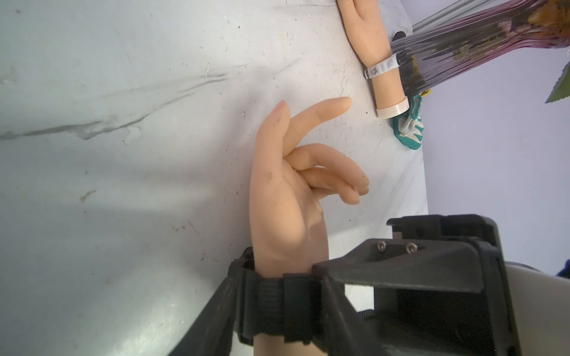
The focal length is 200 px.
(1) Let me know whether the spot at pixel (455, 80) is farther from the camera than 1400 mm.
Solution: no
(2) Guess how far the spot at pixel (145, 55) is from the lens. Roughly is fine.
Solution: roughly 116 mm
(3) Which lies at the greater depth: the spot at pixel (353, 20) or the spot at pixel (491, 271)?
Solution: the spot at pixel (353, 20)
(4) What's the z-distance of the spot at pixel (176, 206) from the camera? Roughly is fine.
Solution: roughly 122 mm
(5) Checking: how far is the spot at pixel (507, 140) from my camera right now? Roughly is fine.
Solution: roughly 528 mm
(6) what depth is the spot at pixel (254, 340) at
Roughly is fine.
Solution: roughly 100 mm
